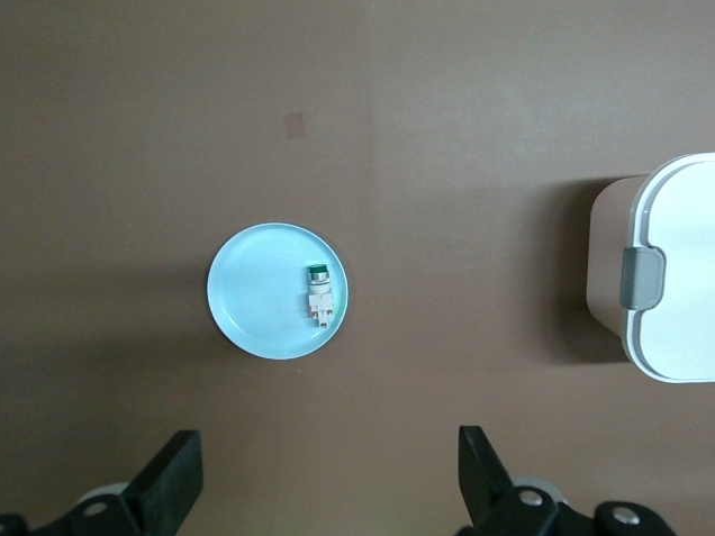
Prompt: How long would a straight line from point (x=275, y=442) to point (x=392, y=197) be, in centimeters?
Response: 38.8 cm

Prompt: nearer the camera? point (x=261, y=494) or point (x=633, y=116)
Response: Point (x=633, y=116)

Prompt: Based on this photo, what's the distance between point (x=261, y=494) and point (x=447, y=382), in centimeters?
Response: 32.6 cm

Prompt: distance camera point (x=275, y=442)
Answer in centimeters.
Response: 62.9 cm

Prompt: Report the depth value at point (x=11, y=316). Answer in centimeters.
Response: 59.2 cm

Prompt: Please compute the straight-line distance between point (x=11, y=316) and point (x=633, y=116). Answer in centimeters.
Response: 86.5 cm

